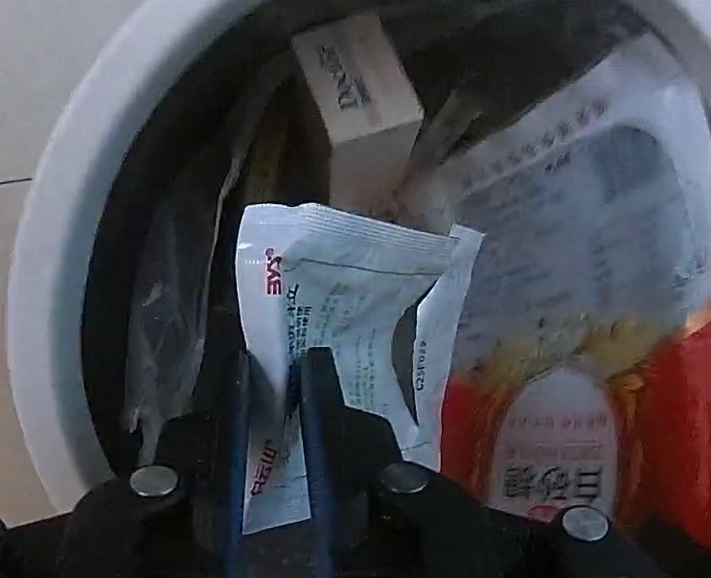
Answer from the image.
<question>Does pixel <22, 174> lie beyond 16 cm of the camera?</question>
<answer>Yes.</answer>
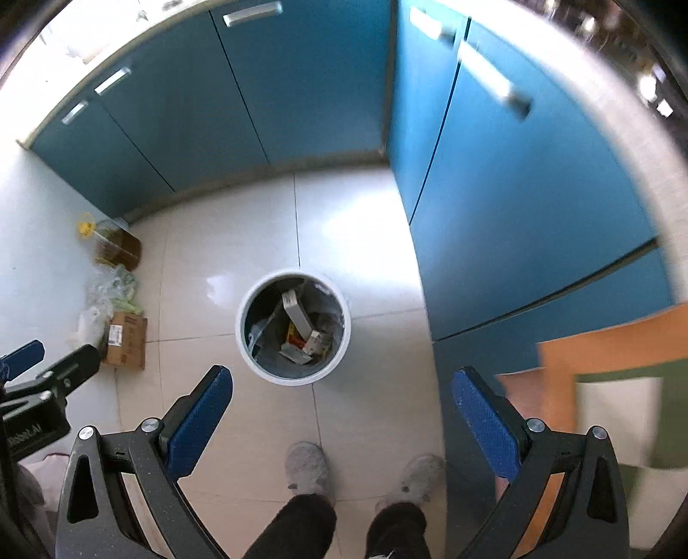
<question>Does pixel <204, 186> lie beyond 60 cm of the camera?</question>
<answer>Yes.</answer>
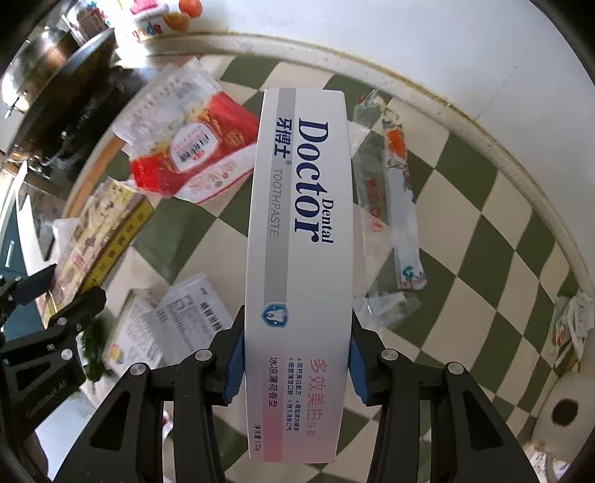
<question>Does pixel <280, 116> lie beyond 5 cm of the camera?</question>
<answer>Yes.</answer>
